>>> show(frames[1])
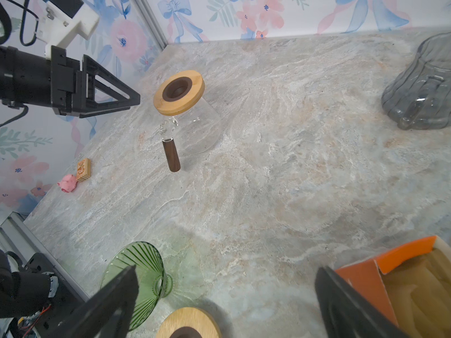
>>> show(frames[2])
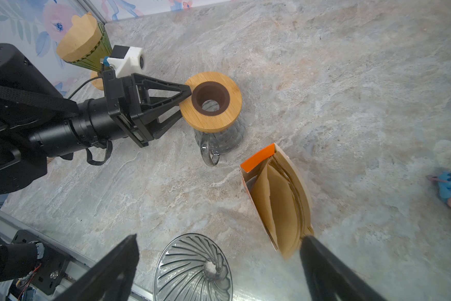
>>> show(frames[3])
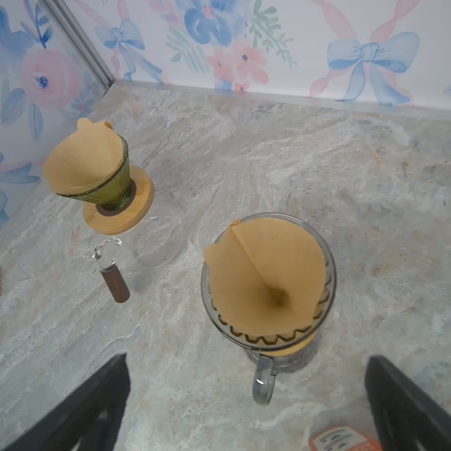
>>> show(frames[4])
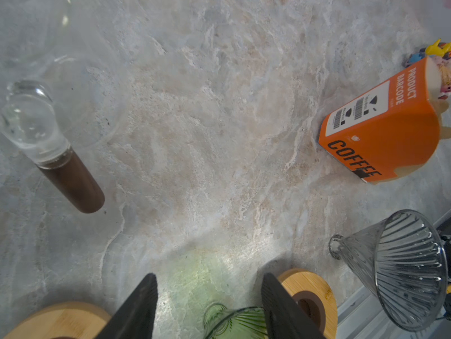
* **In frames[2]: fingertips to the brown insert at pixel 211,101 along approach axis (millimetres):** 247
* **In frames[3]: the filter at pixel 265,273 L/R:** right
